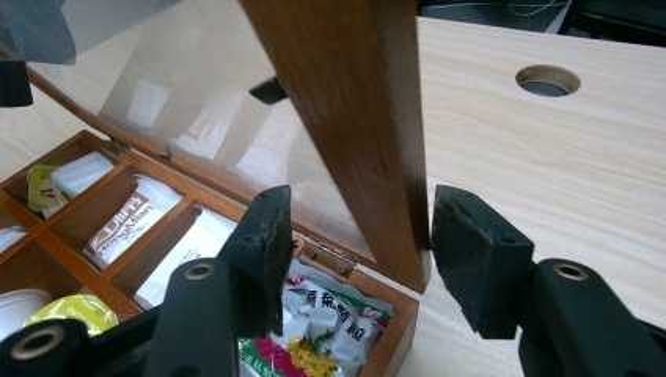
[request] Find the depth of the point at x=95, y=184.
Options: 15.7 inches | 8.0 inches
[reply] 8.0 inches
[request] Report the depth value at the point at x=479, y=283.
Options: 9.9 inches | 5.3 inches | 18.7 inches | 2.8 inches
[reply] 2.8 inches
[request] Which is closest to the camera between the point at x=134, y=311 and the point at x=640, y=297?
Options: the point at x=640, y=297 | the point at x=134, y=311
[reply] the point at x=134, y=311
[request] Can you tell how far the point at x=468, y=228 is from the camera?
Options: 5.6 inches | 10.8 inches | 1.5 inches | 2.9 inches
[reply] 2.9 inches
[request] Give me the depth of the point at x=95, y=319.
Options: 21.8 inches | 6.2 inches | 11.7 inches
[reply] 6.2 inches
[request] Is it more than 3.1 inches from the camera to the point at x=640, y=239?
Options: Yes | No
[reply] Yes
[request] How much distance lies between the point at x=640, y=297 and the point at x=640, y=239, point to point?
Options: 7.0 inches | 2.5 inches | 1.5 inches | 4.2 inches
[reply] 1.5 inches
